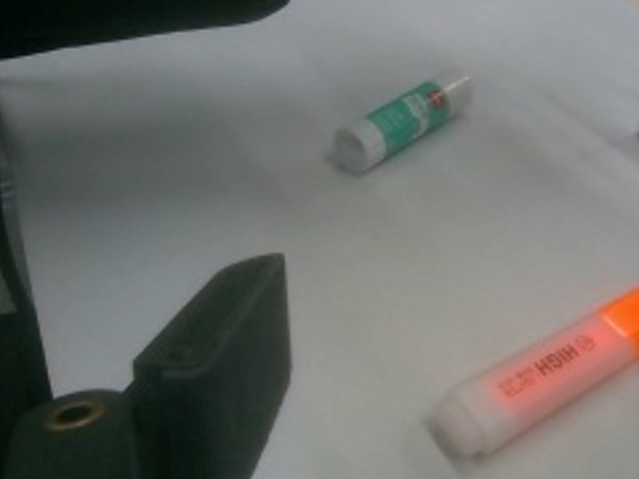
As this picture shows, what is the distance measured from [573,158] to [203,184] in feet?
0.672

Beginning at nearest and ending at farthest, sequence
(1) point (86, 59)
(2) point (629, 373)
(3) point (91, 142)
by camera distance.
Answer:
(2) point (629, 373) < (3) point (91, 142) < (1) point (86, 59)

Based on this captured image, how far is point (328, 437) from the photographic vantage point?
0.201 metres

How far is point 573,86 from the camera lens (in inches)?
14.92

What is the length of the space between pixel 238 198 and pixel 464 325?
0.430 feet

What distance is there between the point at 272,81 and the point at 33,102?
13.7 centimetres

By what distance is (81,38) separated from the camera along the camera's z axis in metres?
0.281

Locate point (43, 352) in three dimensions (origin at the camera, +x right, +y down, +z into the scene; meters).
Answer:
(-0.103, 0.043, 0.237)

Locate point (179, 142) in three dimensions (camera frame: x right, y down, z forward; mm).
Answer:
(-74, -53, 334)

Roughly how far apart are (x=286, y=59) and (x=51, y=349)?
248 millimetres

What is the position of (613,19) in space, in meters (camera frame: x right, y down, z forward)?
(0.249, -0.188, 0.461)

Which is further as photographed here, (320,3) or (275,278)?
(320,3)

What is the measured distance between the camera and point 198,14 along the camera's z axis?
0.277 metres

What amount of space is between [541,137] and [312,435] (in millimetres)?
230

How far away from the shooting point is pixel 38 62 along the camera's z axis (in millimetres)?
400

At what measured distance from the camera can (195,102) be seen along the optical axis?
0.364 meters

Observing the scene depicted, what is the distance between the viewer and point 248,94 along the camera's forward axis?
0.371 m

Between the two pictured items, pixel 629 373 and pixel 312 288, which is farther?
pixel 312 288

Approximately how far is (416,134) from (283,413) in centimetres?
17.8

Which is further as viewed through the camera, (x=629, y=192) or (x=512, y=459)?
(x=629, y=192)

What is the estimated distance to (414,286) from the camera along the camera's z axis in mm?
251

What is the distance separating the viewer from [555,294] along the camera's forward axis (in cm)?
24.4

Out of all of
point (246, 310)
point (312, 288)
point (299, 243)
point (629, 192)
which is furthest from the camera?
point (629, 192)
